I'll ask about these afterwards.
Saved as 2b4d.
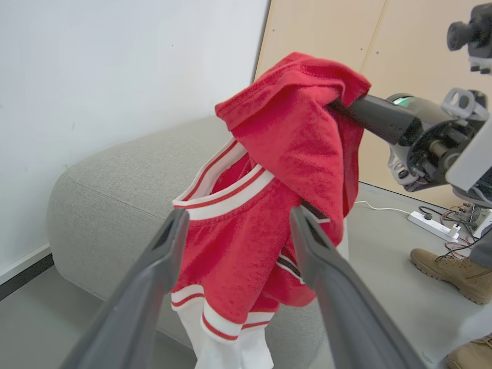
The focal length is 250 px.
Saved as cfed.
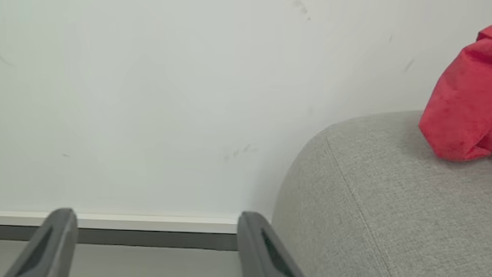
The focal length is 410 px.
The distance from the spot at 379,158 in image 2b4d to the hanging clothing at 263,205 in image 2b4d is 160.0 cm.
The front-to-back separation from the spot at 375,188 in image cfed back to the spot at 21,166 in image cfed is 28.5 cm.
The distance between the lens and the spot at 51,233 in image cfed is 8.9 cm.
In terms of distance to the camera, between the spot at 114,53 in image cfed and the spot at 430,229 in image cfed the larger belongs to the spot at 114,53 in image cfed.
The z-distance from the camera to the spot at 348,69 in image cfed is 62.9 cm.
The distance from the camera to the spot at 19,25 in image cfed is 55.8 cm.
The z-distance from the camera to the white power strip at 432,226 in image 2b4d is 123.8 cm.
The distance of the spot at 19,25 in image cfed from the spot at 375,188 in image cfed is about 51.6 cm.
